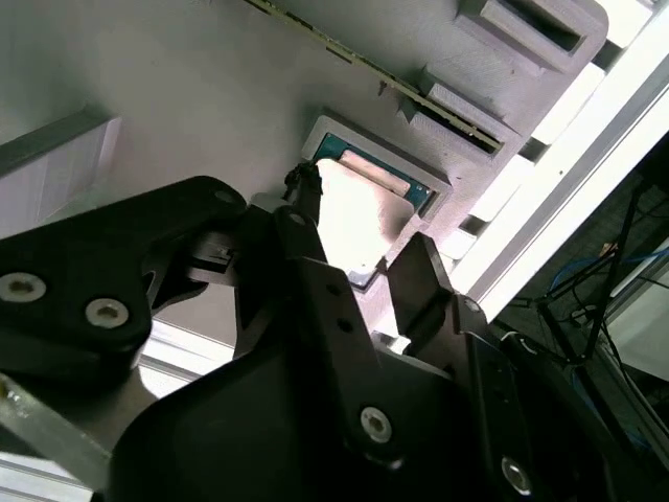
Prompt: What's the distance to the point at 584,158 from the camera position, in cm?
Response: 16.8 centimeters

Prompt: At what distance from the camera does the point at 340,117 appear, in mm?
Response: 154 millimeters

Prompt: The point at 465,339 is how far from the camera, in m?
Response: 0.103 meters

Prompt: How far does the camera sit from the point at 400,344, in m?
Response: 0.227 meters

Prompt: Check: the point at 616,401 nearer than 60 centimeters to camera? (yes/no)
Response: no

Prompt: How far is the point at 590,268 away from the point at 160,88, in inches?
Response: 43.3 inches

